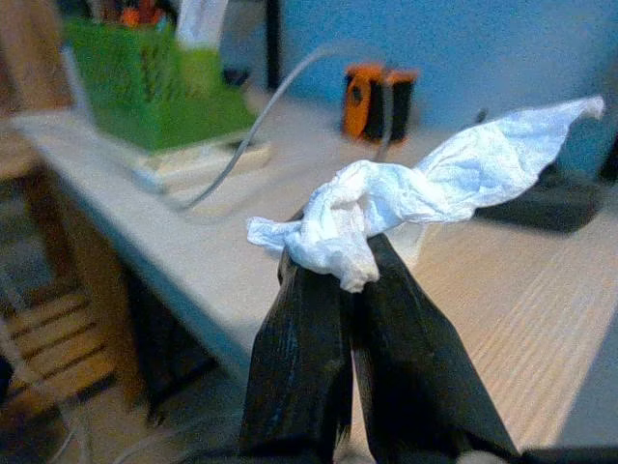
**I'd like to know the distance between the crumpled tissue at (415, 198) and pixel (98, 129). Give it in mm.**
roughly 468 mm

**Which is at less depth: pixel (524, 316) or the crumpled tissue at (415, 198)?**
the crumpled tissue at (415, 198)

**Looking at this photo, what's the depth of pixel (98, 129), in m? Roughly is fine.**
roughly 0.45 m

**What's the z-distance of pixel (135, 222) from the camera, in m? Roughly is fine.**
roughly 0.30 m

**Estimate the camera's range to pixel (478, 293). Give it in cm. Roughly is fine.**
roughly 24 cm

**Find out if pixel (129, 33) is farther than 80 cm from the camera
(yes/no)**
no

